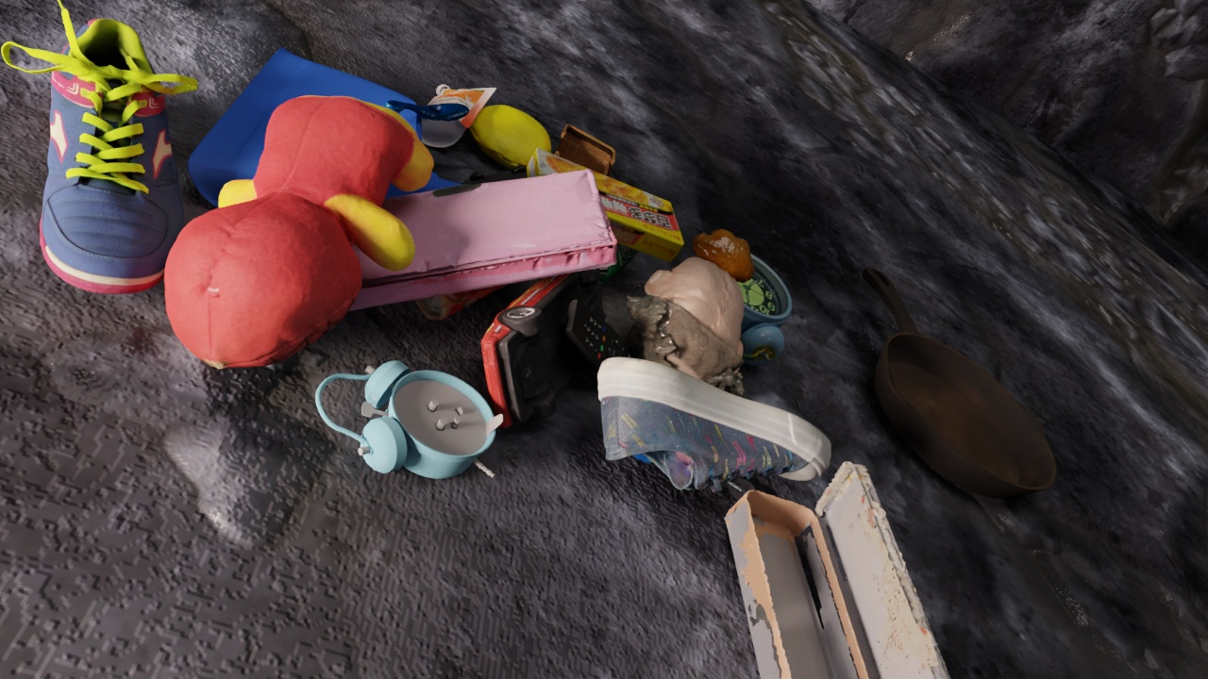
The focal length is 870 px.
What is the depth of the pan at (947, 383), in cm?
101.4
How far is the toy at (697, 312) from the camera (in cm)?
78.0
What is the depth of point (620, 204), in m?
0.806
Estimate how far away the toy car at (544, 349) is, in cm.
68.5
